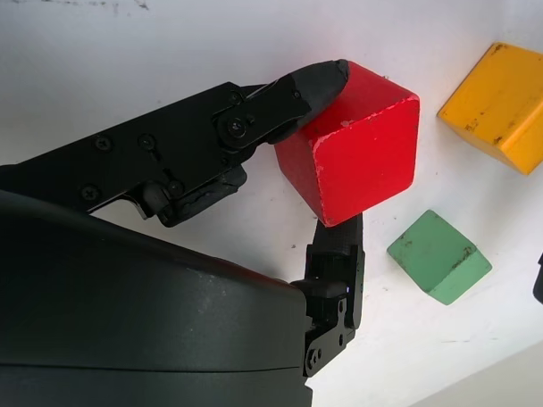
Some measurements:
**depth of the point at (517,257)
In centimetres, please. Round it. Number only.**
41

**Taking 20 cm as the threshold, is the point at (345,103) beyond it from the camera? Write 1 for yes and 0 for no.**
0

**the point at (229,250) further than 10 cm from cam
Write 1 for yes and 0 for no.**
1

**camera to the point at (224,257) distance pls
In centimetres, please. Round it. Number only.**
21

